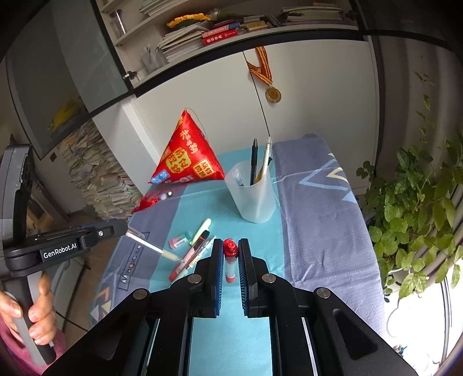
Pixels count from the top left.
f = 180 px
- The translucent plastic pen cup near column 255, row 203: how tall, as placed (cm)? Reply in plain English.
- It stands 9.2 centimetres high.
